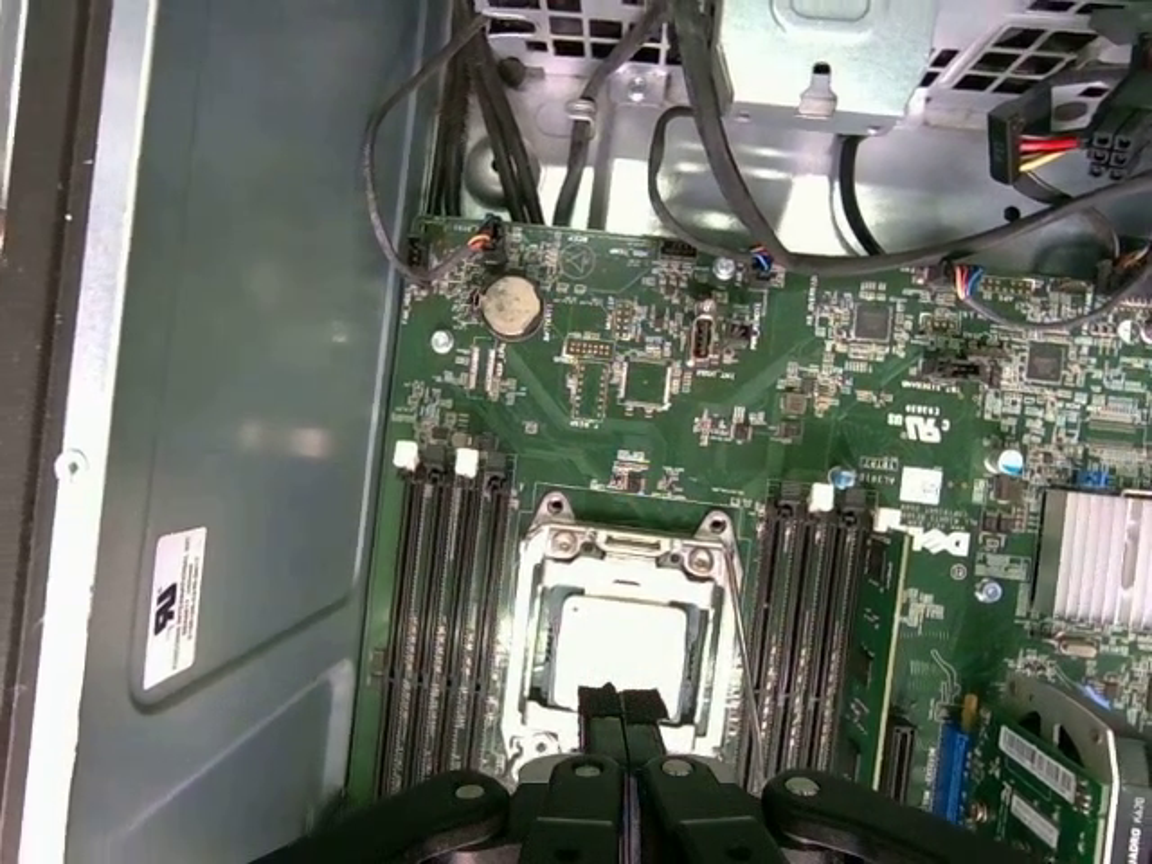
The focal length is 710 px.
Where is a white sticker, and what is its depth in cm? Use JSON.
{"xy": [173, 612], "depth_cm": 14.3}
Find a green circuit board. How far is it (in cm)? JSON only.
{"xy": [873, 378], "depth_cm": 24.1}
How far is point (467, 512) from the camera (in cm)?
24.5
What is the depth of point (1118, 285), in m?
0.230
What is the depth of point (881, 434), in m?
0.240
